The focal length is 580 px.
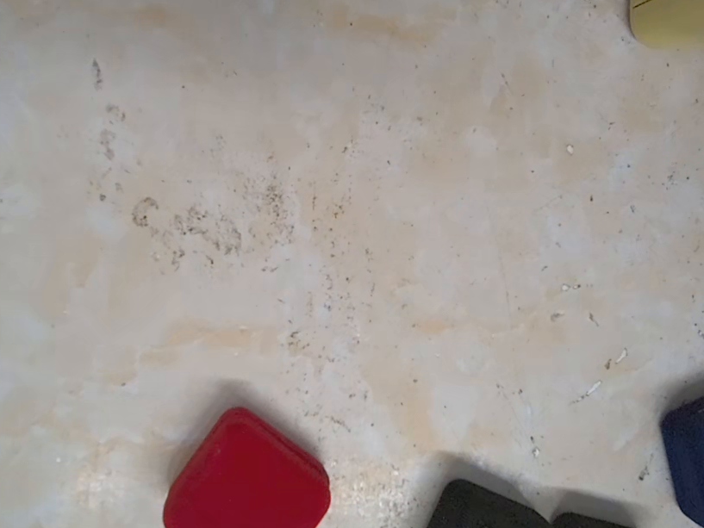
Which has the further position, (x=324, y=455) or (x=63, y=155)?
(x=324, y=455)

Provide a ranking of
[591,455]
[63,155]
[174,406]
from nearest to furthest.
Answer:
[63,155]
[174,406]
[591,455]

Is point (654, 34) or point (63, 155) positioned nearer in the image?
point (63, 155)

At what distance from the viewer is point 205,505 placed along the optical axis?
24.2 centimetres

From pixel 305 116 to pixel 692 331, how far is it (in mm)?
229

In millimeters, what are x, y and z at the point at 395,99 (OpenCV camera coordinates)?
(20, -71, 263)

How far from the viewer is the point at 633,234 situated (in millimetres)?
302

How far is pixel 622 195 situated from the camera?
0.298 m

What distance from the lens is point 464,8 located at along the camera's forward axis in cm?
26.6

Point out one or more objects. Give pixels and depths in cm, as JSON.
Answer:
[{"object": "red box", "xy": [244, 500], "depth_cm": 24.5}]

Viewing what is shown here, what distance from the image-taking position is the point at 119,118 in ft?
0.772

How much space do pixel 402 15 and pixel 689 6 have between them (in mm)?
122

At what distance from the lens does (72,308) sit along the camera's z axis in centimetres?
24.0

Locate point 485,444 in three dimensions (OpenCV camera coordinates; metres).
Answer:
(0.065, 0.083, 0.295)

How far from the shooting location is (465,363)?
28.8 cm

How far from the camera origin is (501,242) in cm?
28.5

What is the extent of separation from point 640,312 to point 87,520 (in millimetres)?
282

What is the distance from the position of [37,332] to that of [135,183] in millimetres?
71
